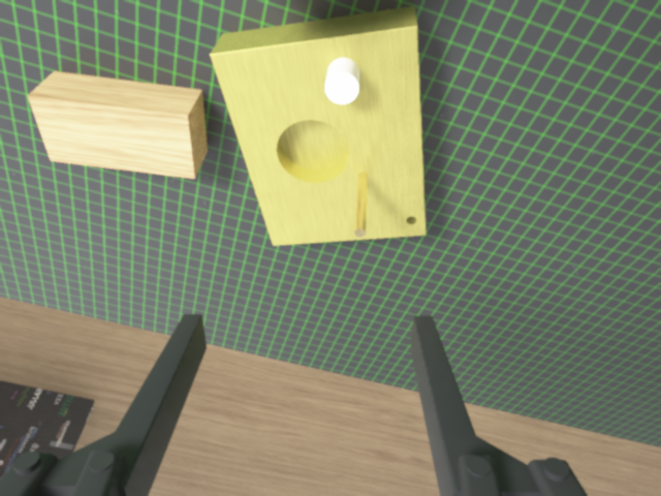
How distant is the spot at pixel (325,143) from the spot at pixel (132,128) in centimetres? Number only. 11.1
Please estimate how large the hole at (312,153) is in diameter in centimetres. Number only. 4.3
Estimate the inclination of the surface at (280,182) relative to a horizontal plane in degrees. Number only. 0
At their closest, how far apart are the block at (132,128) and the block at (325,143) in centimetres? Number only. 2.2
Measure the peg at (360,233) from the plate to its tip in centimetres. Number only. 5.1
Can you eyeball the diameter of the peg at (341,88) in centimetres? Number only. 1.6
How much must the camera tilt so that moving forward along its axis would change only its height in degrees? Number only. 44
